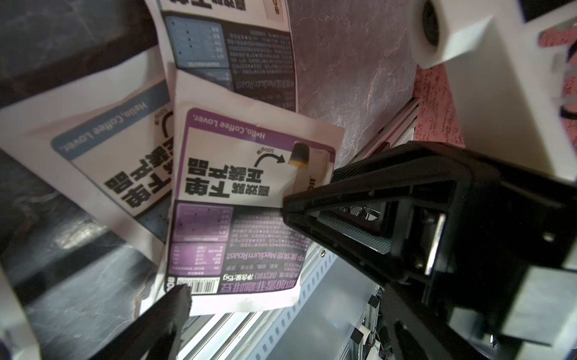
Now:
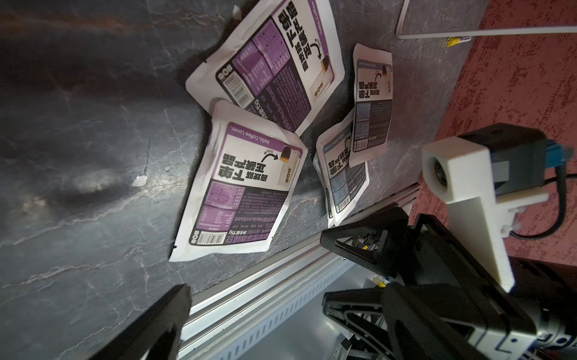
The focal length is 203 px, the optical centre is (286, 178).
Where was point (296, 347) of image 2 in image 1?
out of view
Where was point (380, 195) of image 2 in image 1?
[353, 147]
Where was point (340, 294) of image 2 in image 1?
moved
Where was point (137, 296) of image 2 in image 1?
out of view
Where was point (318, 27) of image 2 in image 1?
out of view
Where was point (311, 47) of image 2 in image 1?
out of view
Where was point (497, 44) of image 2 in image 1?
out of view
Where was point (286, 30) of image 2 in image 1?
out of view
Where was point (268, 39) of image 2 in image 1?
out of view
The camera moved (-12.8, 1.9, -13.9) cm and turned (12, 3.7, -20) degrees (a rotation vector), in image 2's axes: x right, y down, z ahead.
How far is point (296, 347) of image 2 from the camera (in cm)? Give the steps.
In image 1: out of view, so can't triangulate
Depth ≈ 40.9 cm
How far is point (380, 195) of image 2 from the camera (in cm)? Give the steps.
In image 1: (353, 147)
Lens distortion: small
Corrected for the turn = (353, 147) rotated by (-12, -3.7, 20) degrees = (338, 211)
Disparity in x = 338 − 380 = -42 px
Pixels from centre = 338 − 286 = 52 px
Depth = (focal length × move right − pixels from centre × move ahead) ÷ disparity = (203 × (-12.8) − 52 × (-13.9)) ÷ (-42) = (-2598.4 − (-722.8)) ÷ (-42) = -1875.6 ÷ (-42) = 44.7 cm
